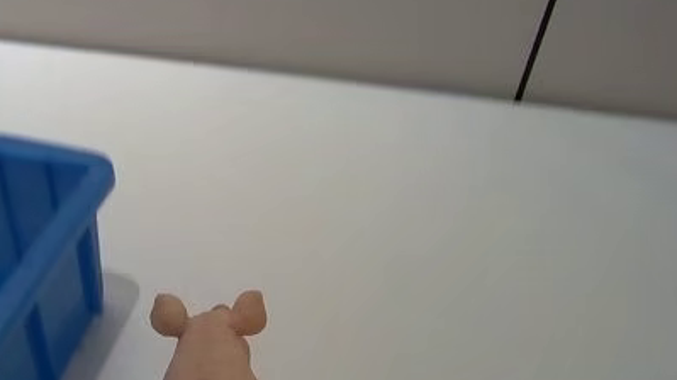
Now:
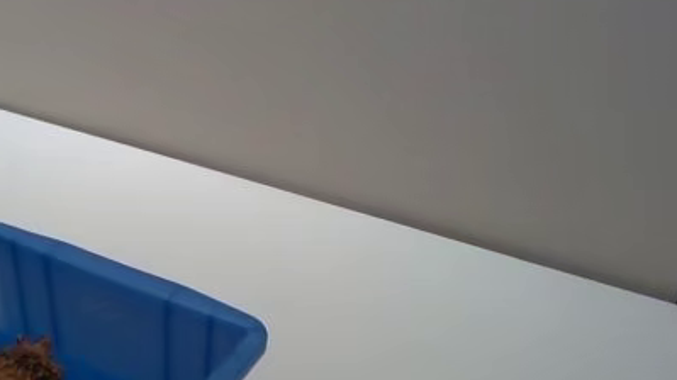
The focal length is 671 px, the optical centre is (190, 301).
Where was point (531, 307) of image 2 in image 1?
[384, 125]
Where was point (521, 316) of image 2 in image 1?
[376, 134]
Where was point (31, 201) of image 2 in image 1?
out of view
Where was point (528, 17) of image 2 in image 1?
out of view
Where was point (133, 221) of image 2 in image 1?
out of view
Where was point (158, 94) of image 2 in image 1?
out of view
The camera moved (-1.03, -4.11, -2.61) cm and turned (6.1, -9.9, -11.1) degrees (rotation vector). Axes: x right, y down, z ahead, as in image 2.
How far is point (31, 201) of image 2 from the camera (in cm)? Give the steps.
Match in image 1: out of view, so can't triangulate
Depth by eye ≈ 52.8 cm
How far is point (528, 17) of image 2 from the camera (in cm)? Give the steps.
Match in image 1: out of view, so can't triangulate
Depth by eye ≈ 41.5 cm
